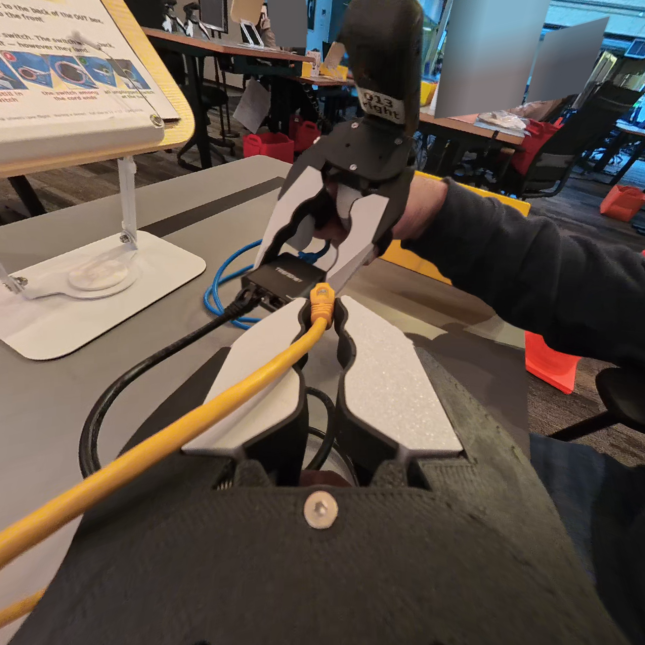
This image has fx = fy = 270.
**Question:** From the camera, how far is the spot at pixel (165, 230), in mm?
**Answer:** 462 millimeters

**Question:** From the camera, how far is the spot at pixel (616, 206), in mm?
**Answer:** 3191 millimeters

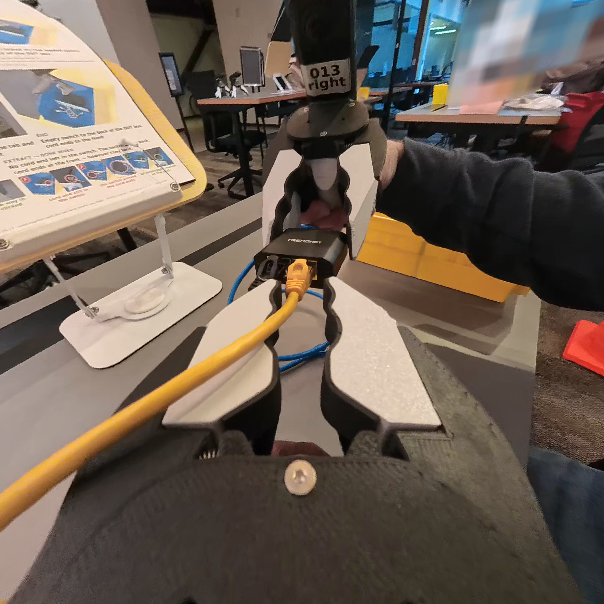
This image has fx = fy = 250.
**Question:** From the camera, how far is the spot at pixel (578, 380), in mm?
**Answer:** 1037 millimeters

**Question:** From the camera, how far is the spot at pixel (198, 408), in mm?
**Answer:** 65 millimeters

